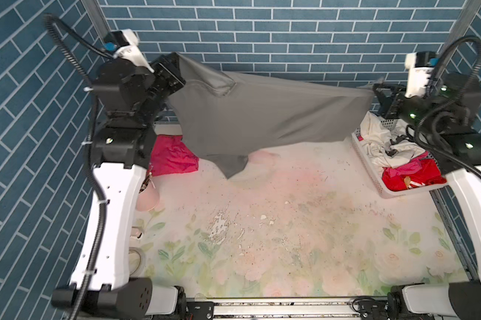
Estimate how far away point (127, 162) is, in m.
0.422
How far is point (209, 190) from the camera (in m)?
1.012
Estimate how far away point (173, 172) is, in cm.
104.5
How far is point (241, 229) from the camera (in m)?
0.919
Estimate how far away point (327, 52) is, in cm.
100.3
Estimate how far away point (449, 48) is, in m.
0.480
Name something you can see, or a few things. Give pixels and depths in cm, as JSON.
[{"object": "magenta garment in basket", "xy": [401, 169], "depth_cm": 101.0}]
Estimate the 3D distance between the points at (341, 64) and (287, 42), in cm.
22.3
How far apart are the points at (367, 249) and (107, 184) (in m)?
0.782
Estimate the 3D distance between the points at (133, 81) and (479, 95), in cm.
55.5
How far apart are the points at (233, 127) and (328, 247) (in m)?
0.495
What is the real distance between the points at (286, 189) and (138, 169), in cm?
66.5
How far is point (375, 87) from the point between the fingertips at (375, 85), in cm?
0.8
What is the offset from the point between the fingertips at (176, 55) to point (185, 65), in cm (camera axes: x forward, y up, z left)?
1.8, -1.6, -1.4
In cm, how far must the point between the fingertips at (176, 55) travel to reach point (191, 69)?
4.3
